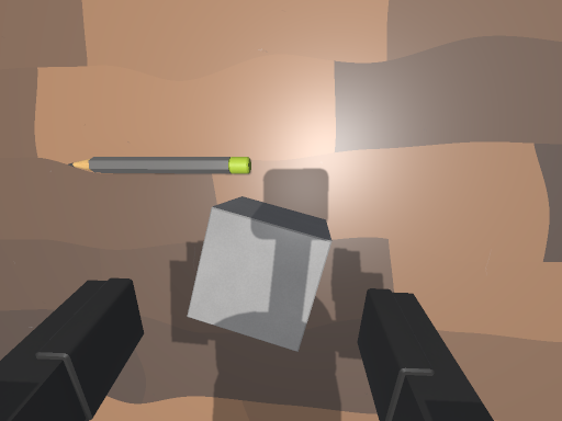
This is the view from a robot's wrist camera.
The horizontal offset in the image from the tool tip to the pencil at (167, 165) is two inches to the left.
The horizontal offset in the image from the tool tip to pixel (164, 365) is three inches to the left.
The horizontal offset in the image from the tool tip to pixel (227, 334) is one inch to the left.
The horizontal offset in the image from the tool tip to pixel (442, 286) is four inches to the right.
